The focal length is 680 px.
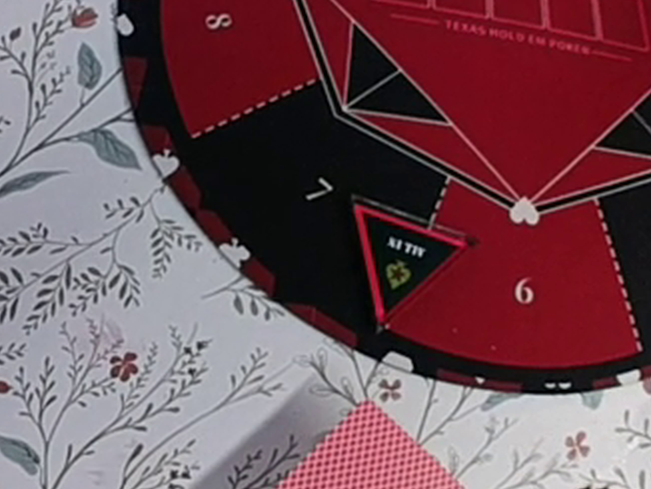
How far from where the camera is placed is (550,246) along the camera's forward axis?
13.78 inches

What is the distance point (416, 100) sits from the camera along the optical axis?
36.6 centimetres

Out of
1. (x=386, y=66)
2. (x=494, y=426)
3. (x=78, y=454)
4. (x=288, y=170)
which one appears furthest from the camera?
(x=386, y=66)

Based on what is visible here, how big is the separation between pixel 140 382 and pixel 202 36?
0.625 ft

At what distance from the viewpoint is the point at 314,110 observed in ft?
1.17

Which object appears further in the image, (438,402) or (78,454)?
(438,402)

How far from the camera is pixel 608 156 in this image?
369 millimetres

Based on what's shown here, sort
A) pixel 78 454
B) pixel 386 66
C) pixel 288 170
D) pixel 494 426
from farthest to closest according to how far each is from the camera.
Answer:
pixel 386 66 > pixel 288 170 > pixel 494 426 > pixel 78 454

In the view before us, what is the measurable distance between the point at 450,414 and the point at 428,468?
0.05 metres

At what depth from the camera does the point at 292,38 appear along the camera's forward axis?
369mm

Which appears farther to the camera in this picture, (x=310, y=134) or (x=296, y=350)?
(x=310, y=134)

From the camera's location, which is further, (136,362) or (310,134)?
(310,134)

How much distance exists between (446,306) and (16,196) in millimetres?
227

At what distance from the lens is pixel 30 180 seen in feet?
1.09

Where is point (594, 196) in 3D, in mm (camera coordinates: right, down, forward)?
(150, -25, 361)

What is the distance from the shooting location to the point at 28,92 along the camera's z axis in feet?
1.14

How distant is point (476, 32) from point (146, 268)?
23.1 centimetres

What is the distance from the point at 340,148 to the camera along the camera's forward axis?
0.35 m

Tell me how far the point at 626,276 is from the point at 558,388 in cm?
7.4

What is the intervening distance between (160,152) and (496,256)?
0.18m

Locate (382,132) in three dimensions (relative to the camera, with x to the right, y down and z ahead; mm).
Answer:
(30, -59, 358)

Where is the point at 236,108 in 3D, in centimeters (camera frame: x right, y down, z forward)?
(-4.7, -7.2, 35.4)

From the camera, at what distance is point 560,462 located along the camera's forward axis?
1.051 feet
